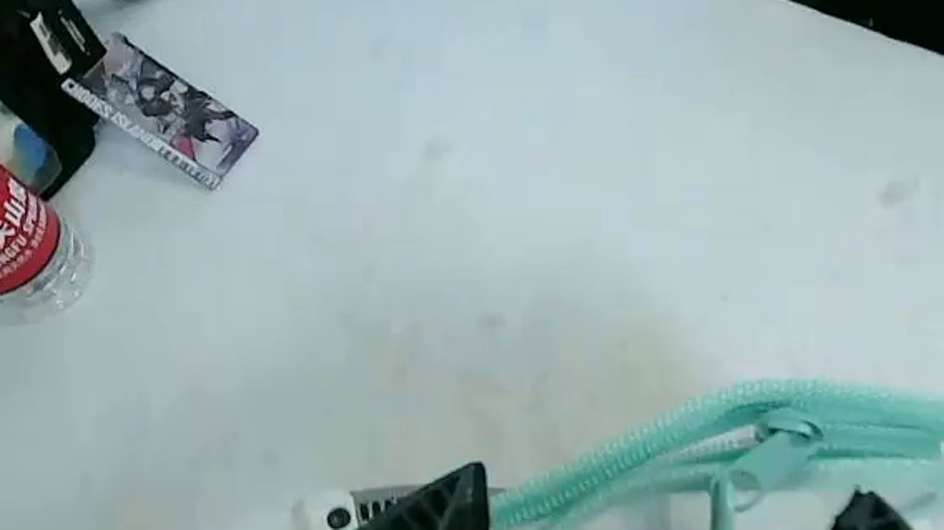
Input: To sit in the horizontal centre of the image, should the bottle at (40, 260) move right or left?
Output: right
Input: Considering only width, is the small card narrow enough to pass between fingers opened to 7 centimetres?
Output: Yes
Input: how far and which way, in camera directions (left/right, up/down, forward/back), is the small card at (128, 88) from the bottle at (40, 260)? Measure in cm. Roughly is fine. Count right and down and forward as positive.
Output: (2, -11, 4)
